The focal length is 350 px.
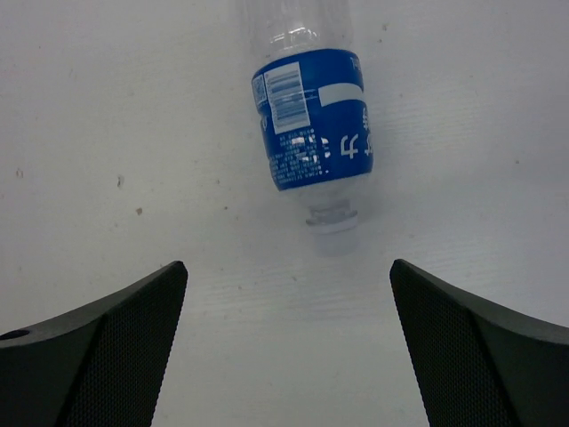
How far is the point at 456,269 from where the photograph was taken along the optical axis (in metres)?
0.25

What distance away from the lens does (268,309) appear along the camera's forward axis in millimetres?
272

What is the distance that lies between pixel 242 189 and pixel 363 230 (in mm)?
93

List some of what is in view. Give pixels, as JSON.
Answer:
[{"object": "clear bottle", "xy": [311, 116]}]

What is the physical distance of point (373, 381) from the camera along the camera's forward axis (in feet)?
0.89

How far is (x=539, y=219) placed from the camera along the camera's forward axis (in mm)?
233

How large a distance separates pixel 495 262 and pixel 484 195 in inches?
1.91

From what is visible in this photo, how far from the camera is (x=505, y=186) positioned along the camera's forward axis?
23.2 cm

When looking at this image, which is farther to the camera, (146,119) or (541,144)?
(146,119)

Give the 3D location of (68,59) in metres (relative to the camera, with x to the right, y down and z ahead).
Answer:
(-0.168, -0.120, 0.260)

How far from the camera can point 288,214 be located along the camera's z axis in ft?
0.84

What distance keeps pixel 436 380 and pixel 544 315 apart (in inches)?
7.65

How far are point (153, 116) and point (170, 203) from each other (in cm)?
6.6

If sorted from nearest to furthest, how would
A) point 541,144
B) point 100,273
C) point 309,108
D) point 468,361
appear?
point 468,361 → point 309,108 → point 541,144 → point 100,273

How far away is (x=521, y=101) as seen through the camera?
0.22 metres

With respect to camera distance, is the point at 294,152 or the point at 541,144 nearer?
the point at 294,152

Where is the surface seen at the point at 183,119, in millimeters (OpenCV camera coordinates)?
(-79, -73, 256)

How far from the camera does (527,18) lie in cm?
21.4
